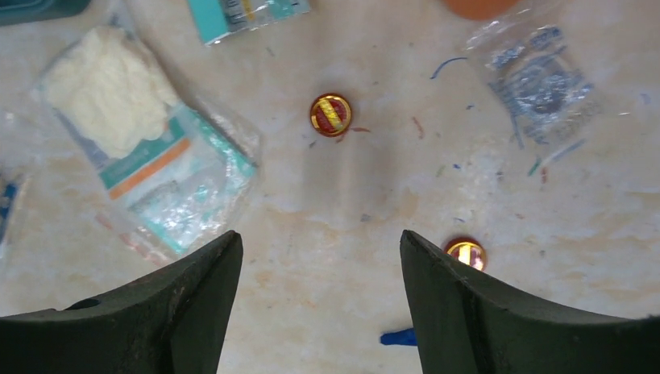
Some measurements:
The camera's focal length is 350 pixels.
Q1. Give me the depth of point (425, 313). I need it in millimeters. Roughly is fine. Leave out the unit.
A1. 114

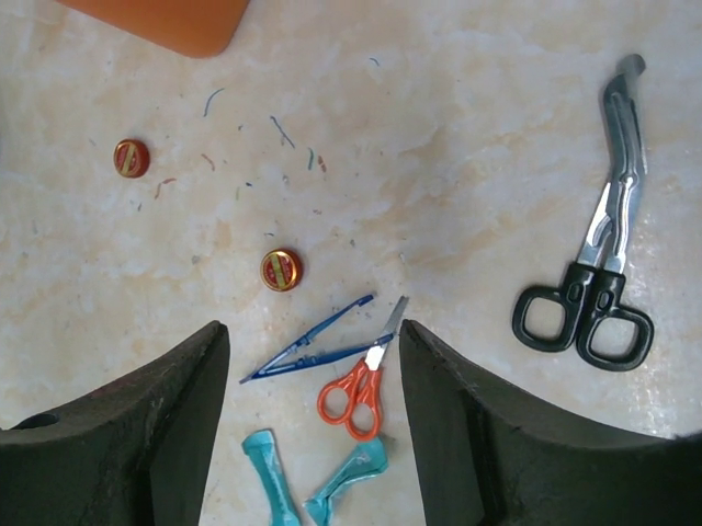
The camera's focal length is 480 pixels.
Q2. Give me the depth of point (174, 353). I need it in millimeters. Roughly is fine. Leave out the unit.
A2. 110

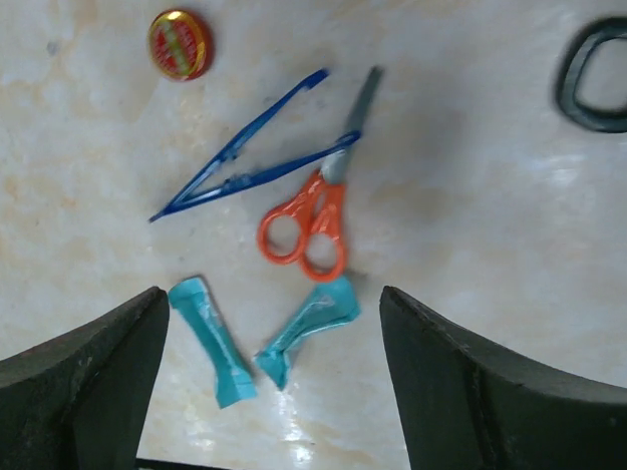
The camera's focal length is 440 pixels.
Q3. Give me the depth of point (84, 388). I need it in millimeters. Roughly is fine. Leave out the unit.
A3. 82

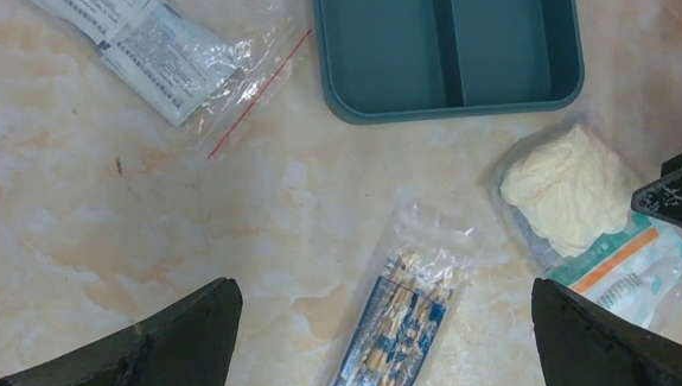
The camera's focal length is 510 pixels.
Q4. Give me the depth of point (44, 43). I need it in millimeters. Roughly is fine. Leave out the unit.
A4. 272

